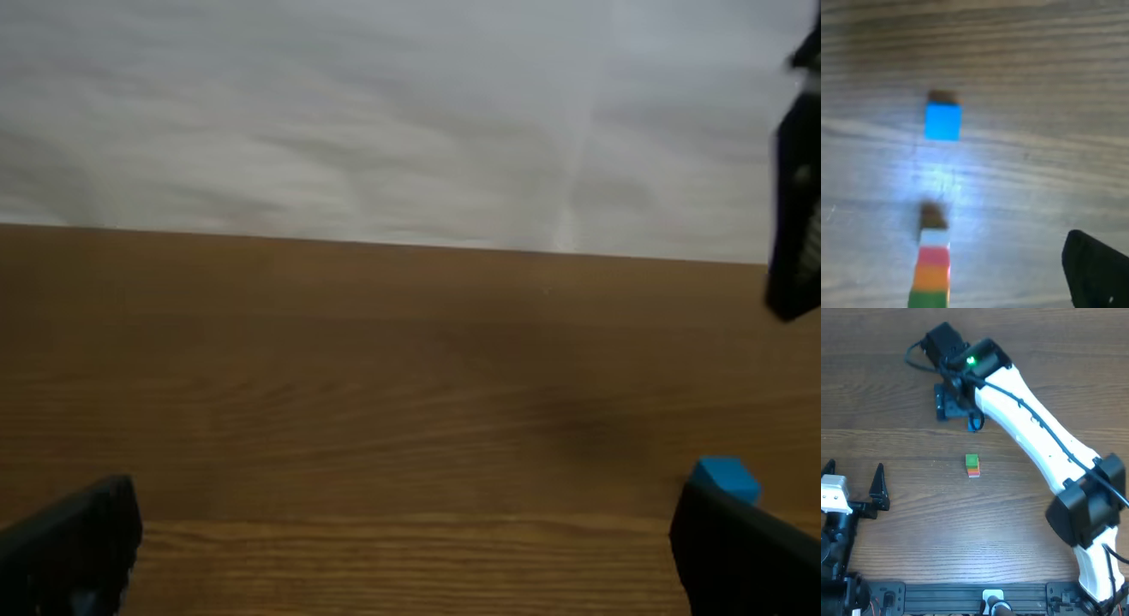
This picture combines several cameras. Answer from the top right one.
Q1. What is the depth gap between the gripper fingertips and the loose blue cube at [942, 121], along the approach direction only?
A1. 13.1 cm

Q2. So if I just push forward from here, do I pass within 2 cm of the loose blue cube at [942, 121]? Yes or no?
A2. yes

